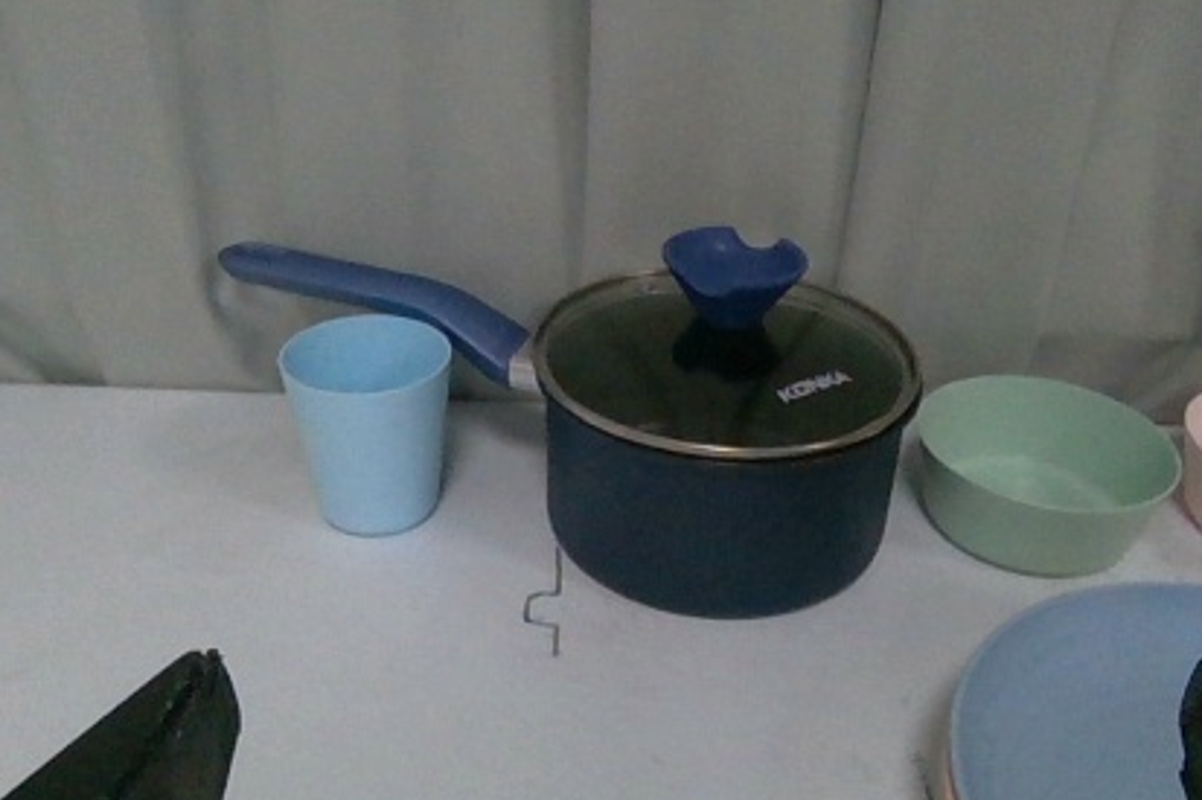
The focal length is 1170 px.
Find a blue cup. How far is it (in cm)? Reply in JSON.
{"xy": [350, 443], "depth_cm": 51.2}
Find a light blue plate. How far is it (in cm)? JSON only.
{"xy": [1066, 699], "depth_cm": 43.7}
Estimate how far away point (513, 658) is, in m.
0.480
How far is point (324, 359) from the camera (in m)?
0.545
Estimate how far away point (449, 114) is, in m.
0.541
